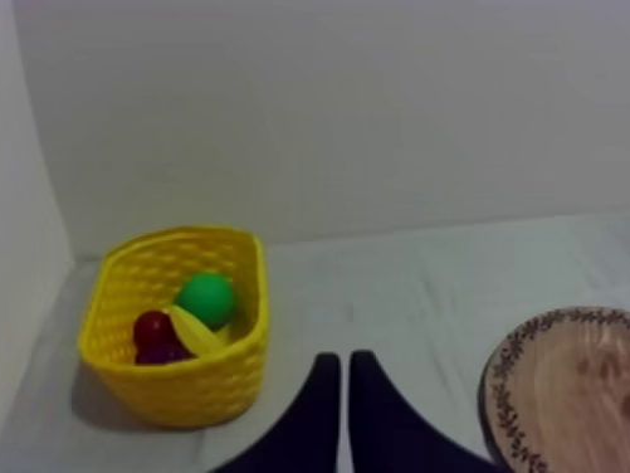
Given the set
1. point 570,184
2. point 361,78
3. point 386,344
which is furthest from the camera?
point 570,184

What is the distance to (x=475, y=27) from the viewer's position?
59.2 cm

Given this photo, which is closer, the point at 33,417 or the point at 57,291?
the point at 33,417

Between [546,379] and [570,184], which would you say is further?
[570,184]

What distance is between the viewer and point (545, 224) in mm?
718

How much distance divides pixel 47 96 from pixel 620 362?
0.816 meters

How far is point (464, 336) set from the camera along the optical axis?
53.7 centimetres

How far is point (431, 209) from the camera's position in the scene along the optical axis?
0.724 meters

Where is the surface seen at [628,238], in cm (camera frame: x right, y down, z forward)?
(50.2, 0.2, 66.5)

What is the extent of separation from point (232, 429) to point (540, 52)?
0.633 metres

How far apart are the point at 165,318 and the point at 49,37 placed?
41.9cm

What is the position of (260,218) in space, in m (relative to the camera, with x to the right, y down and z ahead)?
(-0.079, -0.027, 0.713)

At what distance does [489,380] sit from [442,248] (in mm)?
260

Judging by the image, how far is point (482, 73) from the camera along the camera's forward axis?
2.051ft

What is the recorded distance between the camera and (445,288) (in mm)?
612

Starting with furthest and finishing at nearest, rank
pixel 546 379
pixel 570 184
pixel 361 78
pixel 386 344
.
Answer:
pixel 570 184, pixel 361 78, pixel 386 344, pixel 546 379

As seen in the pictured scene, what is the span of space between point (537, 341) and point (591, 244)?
10.13 inches

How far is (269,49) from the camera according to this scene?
1.959ft

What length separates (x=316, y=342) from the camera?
0.557 meters

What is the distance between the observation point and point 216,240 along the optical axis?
22.57 inches

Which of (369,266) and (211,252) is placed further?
(369,266)

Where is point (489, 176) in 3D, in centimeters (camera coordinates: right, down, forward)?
(26.5, -9.1, 70.4)
